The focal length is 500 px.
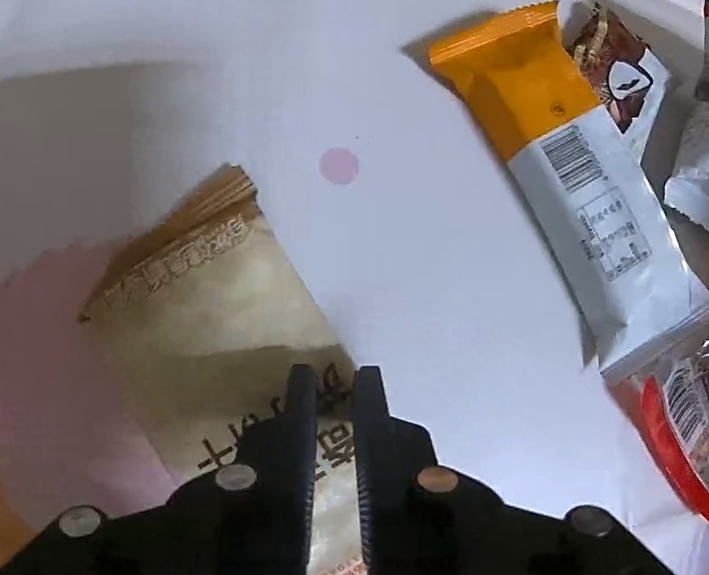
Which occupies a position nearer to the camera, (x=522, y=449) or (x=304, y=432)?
(x=304, y=432)

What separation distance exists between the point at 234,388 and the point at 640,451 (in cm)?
11.9

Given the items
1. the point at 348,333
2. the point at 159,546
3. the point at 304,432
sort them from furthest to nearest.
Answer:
the point at 348,333 → the point at 304,432 → the point at 159,546

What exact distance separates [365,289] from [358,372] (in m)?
0.021

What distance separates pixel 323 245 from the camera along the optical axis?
0.405ft

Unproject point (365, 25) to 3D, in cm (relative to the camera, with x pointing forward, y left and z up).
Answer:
(13.6, -0.4, 7.8)

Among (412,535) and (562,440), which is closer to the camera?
(412,535)

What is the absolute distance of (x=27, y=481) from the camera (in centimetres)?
10.2

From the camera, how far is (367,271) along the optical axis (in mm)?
124

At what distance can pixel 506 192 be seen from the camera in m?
0.134

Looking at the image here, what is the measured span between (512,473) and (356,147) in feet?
0.315

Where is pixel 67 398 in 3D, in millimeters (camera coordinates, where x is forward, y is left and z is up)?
(107, 70, -29)

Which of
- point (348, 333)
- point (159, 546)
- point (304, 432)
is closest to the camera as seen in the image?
point (159, 546)

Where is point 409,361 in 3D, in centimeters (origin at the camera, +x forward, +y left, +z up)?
(12.2, -1.3, -1.8)

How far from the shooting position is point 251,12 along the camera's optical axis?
0.131 metres

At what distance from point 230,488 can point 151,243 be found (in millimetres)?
65

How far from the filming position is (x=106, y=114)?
0.391ft

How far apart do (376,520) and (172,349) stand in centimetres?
6.1

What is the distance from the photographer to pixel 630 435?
0.129 m

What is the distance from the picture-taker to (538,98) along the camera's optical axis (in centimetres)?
12.5

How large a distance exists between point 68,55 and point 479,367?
5.77 inches

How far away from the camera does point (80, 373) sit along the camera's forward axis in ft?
0.357

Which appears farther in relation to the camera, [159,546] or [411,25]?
[411,25]
